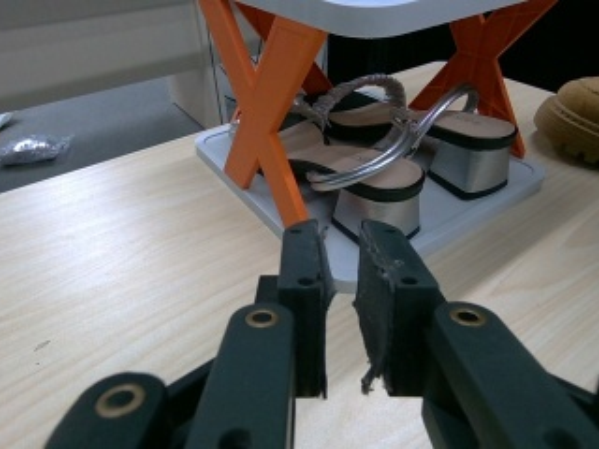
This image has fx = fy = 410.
(1) Estimate, in the real 3D scene, the distance from the point at [392, 90] to the point at [111, 343]. [centimetres] Answer in a sentence.
Solution: They're about 36.7 cm apart.
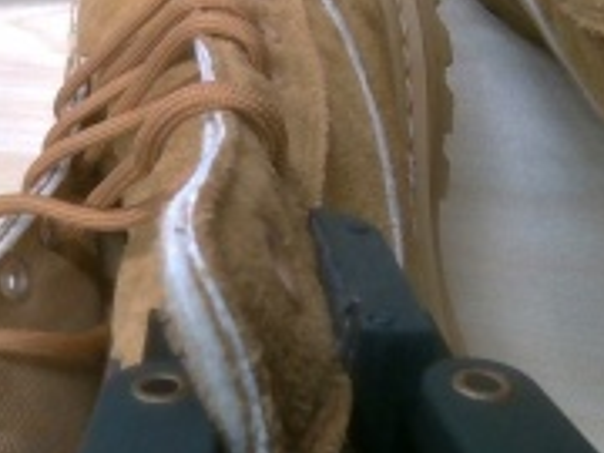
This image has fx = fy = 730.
(2) Estimate, in the real 3D scene, the distance from the point at [260, 427] to the point at [548, 75]. [centimetres] Answer in a sentence.
Solution: They're about 22.9 cm apart.
